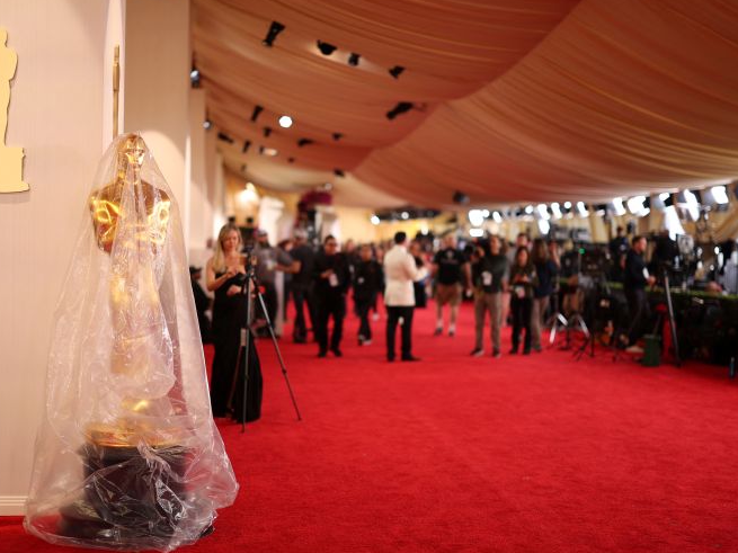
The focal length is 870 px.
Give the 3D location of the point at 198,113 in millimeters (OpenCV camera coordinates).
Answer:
(-2702, -2594, 13775)

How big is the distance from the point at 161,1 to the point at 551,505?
24.0 ft

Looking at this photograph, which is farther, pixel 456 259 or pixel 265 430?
pixel 456 259

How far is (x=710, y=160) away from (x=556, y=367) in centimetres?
310

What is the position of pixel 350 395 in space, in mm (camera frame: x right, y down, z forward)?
(-168, 1108, 8095)

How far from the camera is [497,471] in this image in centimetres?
538

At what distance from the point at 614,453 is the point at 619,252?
9.08 m

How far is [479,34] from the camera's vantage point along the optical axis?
25.5ft

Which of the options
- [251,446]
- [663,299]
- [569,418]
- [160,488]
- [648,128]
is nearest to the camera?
[160,488]

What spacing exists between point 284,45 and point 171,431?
6.86 meters

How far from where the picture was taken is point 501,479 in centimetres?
519

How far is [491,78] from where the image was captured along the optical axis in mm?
9567

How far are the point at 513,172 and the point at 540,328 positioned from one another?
3.54 meters

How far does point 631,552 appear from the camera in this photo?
3.97 metres

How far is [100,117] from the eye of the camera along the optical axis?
4.33m

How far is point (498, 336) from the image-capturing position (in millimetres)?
11209

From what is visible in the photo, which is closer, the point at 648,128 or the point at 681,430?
the point at 681,430

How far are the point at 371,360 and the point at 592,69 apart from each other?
4.47 meters

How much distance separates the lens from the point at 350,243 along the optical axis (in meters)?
21.6

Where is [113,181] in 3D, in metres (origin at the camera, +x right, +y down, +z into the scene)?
(-1.21, -0.45, 4.11)

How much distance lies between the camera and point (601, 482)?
516 centimetres

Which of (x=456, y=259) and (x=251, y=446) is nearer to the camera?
(x=251, y=446)

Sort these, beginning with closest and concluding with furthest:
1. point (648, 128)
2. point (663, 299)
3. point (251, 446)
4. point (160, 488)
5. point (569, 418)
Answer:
point (160, 488) < point (251, 446) < point (569, 418) < point (648, 128) < point (663, 299)
